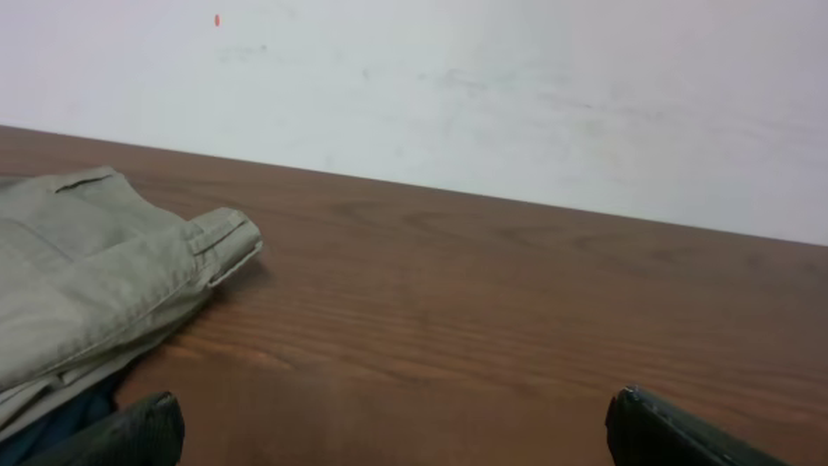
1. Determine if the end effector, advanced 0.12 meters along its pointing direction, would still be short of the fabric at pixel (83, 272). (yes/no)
yes
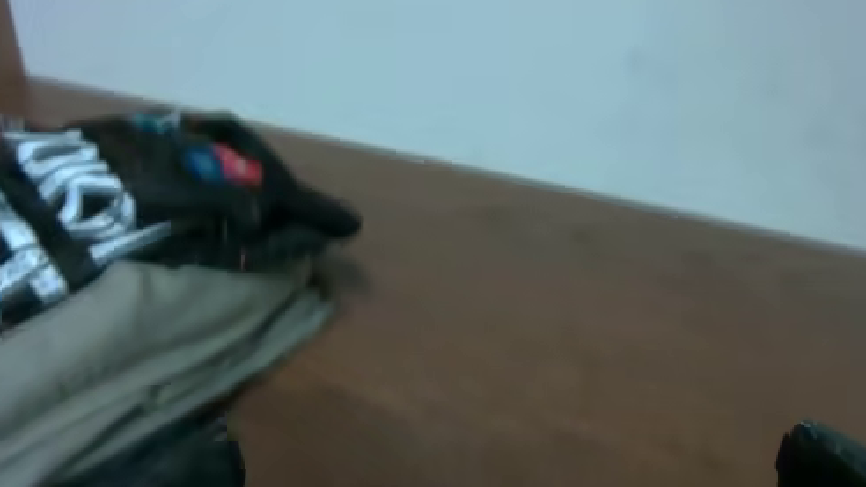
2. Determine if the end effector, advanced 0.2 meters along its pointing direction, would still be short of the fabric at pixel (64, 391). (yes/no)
no
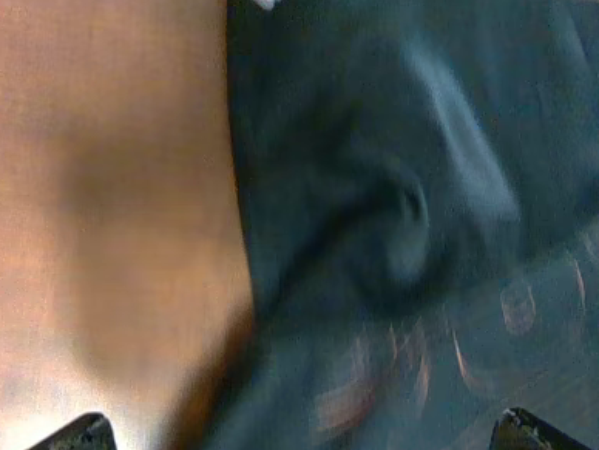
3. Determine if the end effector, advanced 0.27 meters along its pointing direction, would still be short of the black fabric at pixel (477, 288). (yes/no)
no
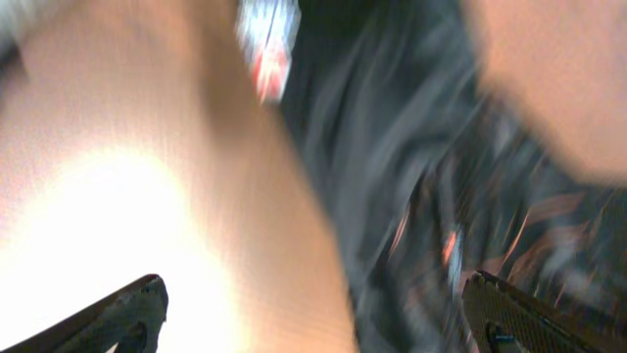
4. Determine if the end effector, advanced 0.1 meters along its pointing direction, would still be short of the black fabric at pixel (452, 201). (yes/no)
yes
